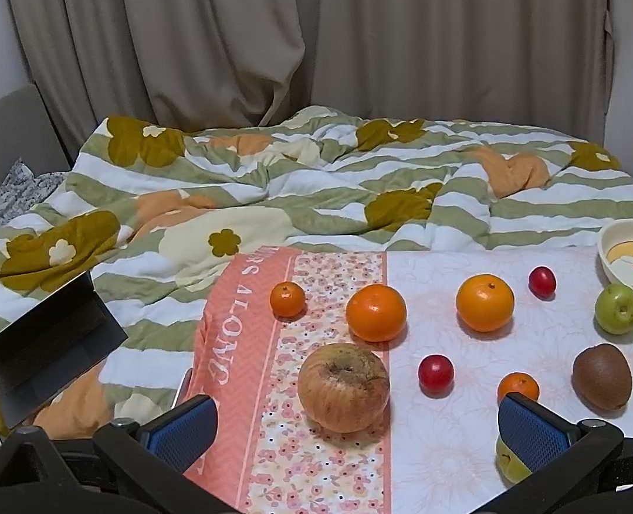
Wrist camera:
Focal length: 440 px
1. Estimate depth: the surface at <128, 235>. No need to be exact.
99 cm
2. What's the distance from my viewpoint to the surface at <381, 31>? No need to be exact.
139 cm
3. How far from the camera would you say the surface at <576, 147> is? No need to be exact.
116 cm
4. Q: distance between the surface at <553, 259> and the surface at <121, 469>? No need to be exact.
53 cm
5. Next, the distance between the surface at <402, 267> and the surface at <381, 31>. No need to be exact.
121 cm
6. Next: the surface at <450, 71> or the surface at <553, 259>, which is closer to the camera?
the surface at <553, 259>
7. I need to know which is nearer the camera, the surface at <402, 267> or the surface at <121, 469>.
the surface at <121, 469>
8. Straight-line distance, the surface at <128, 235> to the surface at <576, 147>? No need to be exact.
130 cm
